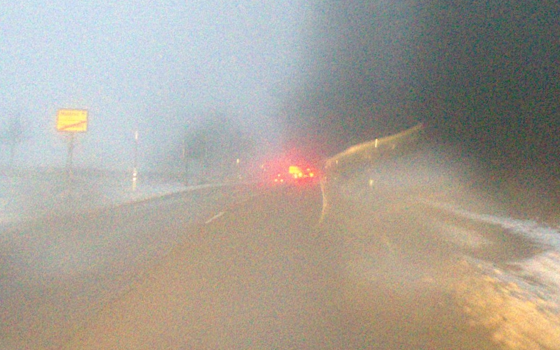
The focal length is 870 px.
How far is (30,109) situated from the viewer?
25526 millimetres

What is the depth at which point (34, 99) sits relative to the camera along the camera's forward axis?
25673mm

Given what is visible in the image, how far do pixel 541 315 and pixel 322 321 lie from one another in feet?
6.21

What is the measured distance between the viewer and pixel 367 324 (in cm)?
773

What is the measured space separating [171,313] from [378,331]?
2003mm

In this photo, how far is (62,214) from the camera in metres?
19.8

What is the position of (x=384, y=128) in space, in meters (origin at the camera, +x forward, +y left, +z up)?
(33.46, -4.01, 1.71)

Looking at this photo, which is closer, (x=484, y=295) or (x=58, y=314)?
(x=58, y=314)

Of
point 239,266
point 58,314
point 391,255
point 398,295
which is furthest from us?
point 391,255

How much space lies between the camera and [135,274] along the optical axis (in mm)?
10803

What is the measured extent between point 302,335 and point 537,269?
494 cm

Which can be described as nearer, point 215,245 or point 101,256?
point 101,256

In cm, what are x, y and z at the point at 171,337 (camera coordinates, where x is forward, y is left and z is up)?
(717, 89, -127)

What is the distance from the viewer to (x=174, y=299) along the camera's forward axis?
8.85 m

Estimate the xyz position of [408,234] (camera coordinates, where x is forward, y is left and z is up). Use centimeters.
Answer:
(1508, -221, -97)

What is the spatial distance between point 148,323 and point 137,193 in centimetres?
2555

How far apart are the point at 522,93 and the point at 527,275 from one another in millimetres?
16814

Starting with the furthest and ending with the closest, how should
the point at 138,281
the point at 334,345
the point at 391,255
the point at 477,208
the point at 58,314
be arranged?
1. the point at 477,208
2. the point at 391,255
3. the point at 138,281
4. the point at 58,314
5. the point at 334,345

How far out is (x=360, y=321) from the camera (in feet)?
26.0

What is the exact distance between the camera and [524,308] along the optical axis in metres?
7.65

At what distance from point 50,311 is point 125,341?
5.29 ft

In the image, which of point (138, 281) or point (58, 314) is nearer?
point (58, 314)

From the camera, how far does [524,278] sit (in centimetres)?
1019
